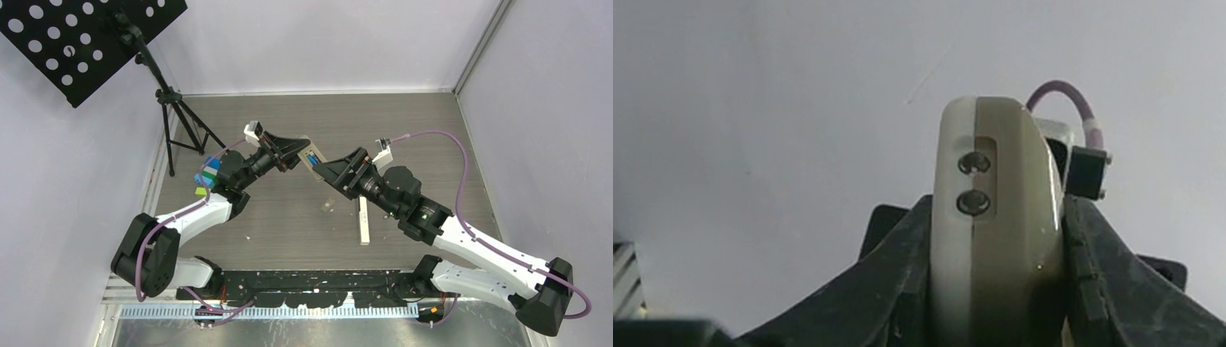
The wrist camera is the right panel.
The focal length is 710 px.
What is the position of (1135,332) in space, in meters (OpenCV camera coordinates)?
(0.023, 0.017, 0.075)

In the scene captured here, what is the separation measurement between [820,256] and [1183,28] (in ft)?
1.586

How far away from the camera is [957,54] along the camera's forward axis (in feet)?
2.478

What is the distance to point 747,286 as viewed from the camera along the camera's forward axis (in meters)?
0.818

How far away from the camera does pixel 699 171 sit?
0.768 meters

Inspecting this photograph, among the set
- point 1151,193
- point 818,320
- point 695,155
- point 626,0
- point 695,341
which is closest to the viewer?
point 695,341

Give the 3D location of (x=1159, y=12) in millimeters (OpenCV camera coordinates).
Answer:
(271, -182, 761)

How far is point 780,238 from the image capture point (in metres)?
0.802

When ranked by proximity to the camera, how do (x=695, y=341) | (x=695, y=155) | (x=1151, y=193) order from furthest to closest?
(x=1151, y=193), (x=695, y=155), (x=695, y=341)

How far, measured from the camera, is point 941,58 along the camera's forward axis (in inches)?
29.69

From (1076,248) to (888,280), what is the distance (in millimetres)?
31

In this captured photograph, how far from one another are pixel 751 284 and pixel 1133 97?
0.478 metres

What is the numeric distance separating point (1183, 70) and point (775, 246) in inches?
19.70

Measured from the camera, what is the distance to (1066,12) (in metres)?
0.751

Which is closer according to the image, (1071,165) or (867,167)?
(1071,165)

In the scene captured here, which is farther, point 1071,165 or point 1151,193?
point 1151,193

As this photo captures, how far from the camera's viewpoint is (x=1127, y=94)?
0.788 metres

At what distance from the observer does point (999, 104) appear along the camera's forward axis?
0.399ft

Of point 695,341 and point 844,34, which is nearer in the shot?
point 695,341

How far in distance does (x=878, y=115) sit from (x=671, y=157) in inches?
8.42

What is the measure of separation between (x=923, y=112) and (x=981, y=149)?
65.9 cm

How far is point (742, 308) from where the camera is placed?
82.6cm

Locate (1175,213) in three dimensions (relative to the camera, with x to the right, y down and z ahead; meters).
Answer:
(0.317, 0.050, 0.844)
